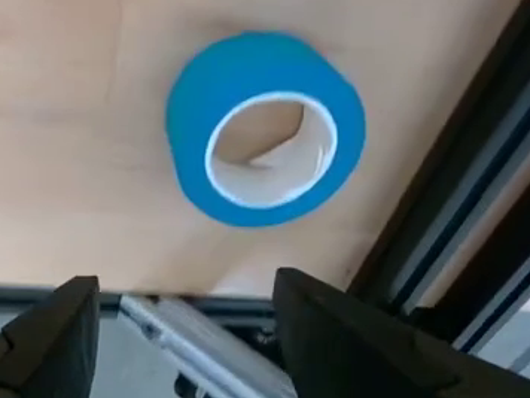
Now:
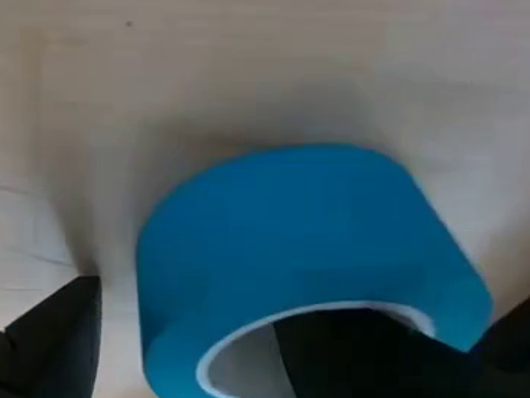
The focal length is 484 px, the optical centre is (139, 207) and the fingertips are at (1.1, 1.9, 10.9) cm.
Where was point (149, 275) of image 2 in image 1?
[173, 114]
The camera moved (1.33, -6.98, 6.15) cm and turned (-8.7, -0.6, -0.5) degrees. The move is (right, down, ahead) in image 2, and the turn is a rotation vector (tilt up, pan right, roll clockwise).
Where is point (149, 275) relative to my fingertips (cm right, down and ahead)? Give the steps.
In image 1: (173, 114)
Lens distortion: small
Corrected for the turn = (173, 114) rotated by (8.7, 0.6, 0.5) degrees = (181, 35)
Shift in y = 35 - 275 = -240 px
Pixels from centre = 35 - 207 = -172 px
Depth = (focal length · move down - pixels from centre · move ahead) / shift = (484 · (-6.98) - (-172) · 6.15) / (-240) = (-3378.32 - (-1057.8)) / (-240) = -2320.52 / (-240) = 9.7 cm
Right of the camera = (x - centre x) · depth / focal length = (149 - 139) · 9.7 / 484 = 0.2 cm
Down from the camera = (y - centre y) · depth / focal length = (275 - 207) · 9.7 / 484 = 1.4 cm
Offset = (right, down, depth) - fingertips = (0.2, 1.4, 9.7) - (1.1, 1.9, 10.9) = (-0.9, -0.5, -1.2) cm
If I closed now, would that point be between the fingertips? yes
